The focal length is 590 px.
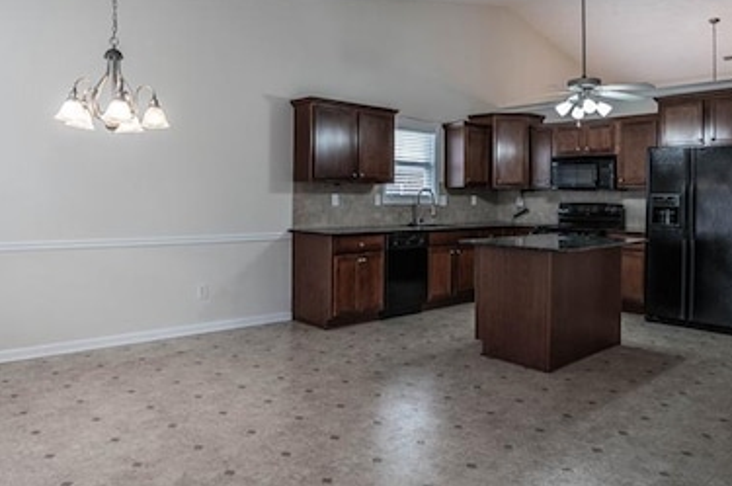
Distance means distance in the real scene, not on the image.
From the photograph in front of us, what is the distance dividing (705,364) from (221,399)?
363 cm

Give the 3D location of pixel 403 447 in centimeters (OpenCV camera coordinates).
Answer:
(17, 102, 313)

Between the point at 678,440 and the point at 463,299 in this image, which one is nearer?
the point at 678,440

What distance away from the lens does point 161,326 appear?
197 inches

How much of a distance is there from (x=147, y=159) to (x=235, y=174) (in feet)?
2.79

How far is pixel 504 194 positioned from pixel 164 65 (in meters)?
4.90

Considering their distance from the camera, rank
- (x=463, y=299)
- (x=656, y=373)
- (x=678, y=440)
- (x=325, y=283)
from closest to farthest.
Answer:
(x=678, y=440) < (x=656, y=373) < (x=325, y=283) < (x=463, y=299)

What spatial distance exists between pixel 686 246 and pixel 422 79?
317 cm

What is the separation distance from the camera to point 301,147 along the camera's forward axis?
5.63 metres

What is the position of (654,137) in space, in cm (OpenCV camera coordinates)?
(308, -116, 664)

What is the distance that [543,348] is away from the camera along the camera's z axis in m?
4.46

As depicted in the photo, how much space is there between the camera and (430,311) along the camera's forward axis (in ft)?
21.2

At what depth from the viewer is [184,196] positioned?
502 cm

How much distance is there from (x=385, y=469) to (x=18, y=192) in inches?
129

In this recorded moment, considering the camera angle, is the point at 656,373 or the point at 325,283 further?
the point at 325,283

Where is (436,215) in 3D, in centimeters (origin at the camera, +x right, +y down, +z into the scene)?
(82, -35, 726)

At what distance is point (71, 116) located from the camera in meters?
2.98

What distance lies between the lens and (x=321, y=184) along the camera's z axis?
6015 millimetres

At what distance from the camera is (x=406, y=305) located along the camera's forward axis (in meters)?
6.22

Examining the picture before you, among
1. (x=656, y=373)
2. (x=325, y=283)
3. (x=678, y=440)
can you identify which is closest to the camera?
(x=678, y=440)

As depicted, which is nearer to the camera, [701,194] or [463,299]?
[701,194]

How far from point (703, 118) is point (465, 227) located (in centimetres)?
258

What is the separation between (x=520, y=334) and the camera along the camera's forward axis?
4.58 m
